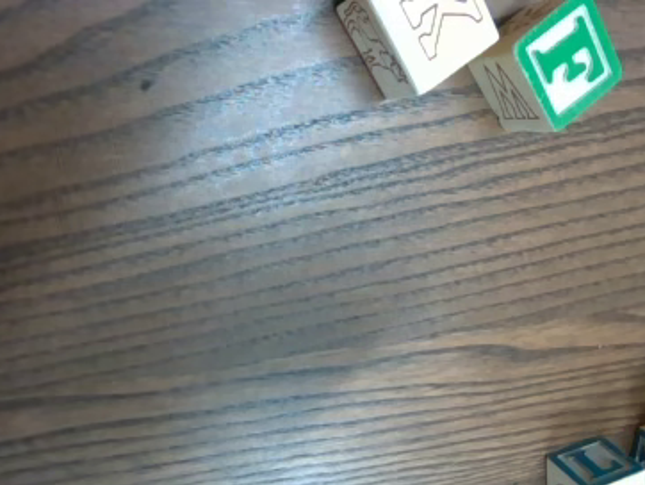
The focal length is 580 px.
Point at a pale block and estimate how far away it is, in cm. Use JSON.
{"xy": [549, 70], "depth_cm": 16.8}
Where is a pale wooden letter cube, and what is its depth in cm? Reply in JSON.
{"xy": [597, 480], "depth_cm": 23.4}
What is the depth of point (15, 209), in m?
0.157
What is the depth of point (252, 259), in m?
0.184
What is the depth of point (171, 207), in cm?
17.2
